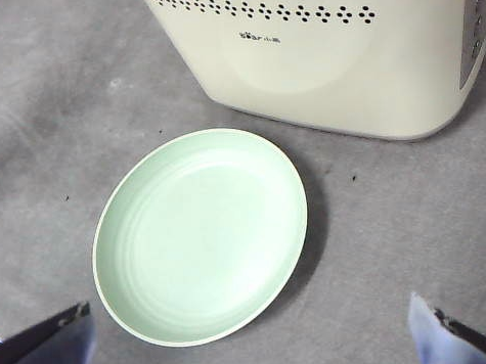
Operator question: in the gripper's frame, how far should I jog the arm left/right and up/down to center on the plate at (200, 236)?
0.050 m left / 0.086 m down
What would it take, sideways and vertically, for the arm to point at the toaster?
0.049 m right / 0.068 m up
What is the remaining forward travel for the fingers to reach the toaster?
0.210 m
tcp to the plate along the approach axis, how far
0.266 m
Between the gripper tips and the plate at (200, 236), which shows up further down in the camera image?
the gripper tips
